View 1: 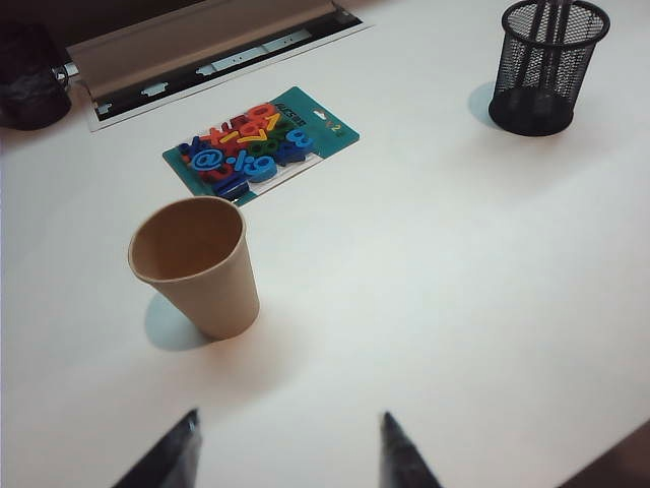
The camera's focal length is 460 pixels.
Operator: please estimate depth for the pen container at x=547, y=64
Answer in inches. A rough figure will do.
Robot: ~16 inches
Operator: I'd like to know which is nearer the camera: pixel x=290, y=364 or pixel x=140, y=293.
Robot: pixel x=290, y=364
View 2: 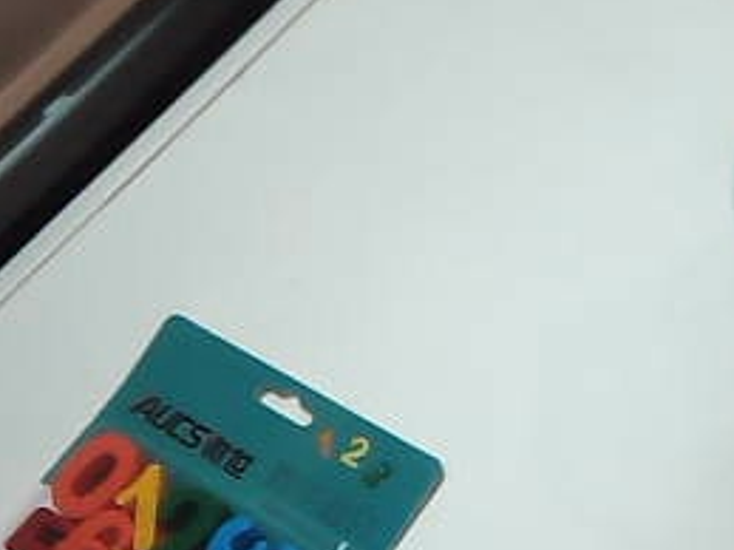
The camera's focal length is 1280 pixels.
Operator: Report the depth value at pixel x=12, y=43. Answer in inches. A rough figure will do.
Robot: ~23 inches
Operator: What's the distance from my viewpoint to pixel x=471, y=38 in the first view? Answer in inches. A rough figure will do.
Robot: ~23 inches
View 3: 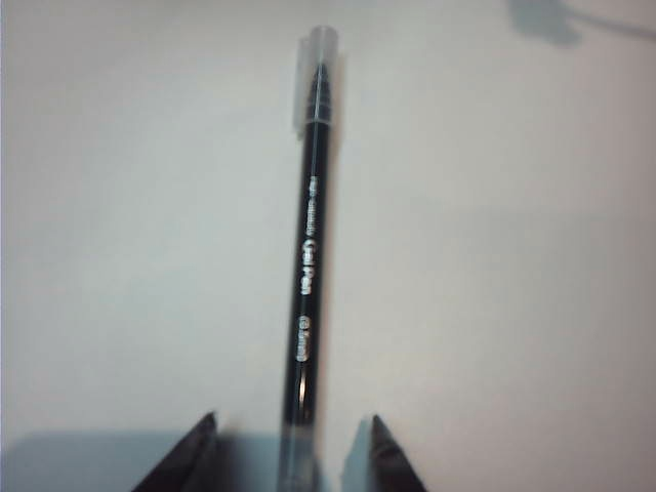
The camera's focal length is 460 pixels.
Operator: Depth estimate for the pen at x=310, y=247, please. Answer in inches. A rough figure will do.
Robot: ~5 inches
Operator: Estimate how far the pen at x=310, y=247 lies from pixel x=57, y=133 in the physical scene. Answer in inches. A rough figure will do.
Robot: ~3 inches
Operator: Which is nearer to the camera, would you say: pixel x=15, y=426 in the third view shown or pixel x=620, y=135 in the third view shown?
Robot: pixel x=15, y=426 in the third view shown
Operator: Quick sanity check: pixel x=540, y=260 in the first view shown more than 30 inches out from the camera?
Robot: no
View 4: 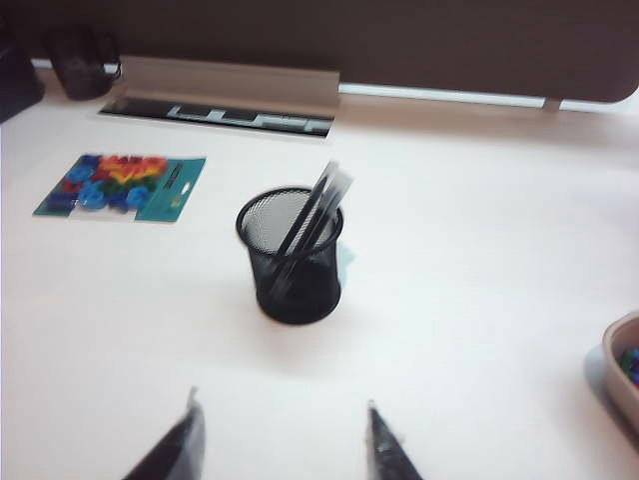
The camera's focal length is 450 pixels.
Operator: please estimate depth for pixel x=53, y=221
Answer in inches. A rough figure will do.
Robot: ~21 inches
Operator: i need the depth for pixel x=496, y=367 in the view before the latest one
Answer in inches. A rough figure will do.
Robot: ~5 inches
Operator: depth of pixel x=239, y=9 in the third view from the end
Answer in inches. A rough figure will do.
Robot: ~22 inches
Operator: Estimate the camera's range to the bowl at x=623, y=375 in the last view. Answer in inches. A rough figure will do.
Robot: ~13 inches
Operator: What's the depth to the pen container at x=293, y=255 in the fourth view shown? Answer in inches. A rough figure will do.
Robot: ~14 inches
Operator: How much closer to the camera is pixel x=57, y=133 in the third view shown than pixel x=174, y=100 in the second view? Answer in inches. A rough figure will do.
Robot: 16 inches
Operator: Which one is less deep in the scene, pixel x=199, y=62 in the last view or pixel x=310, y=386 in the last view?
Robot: pixel x=310, y=386 in the last view
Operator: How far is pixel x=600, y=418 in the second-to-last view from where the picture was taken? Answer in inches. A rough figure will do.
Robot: ~5 inches
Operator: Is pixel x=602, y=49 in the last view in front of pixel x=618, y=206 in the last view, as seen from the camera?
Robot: no
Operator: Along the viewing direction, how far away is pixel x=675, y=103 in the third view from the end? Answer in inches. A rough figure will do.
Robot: ~18 inches
